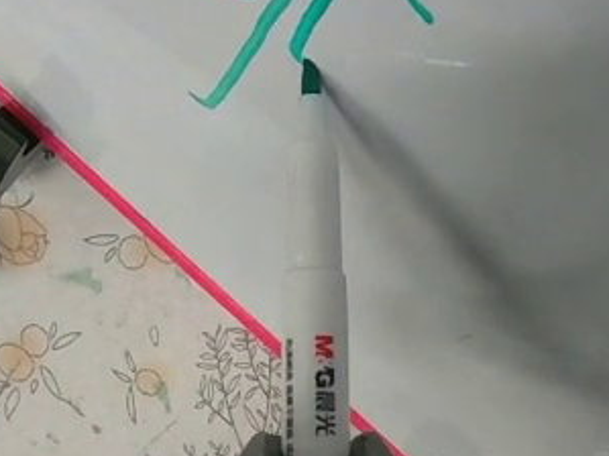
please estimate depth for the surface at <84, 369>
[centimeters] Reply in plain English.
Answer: From the lens, the surface at <84, 369> is about 26.5 cm away.
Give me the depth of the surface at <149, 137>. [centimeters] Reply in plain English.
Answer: Along the camera's viewing axis, the surface at <149, 137> is 21.6 cm out.
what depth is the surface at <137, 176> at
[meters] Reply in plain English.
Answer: The distance between the lens and the surface at <137, 176> is 0.224 m.
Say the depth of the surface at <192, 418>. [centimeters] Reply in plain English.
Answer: The camera sees the surface at <192, 418> at a depth of 26.3 cm.
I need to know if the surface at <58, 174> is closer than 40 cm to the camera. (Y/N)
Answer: Y
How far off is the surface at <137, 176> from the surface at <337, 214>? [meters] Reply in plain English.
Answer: The estimated distance from the surface at <137, 176> to the surface at <337, 214> is 0.099 m.
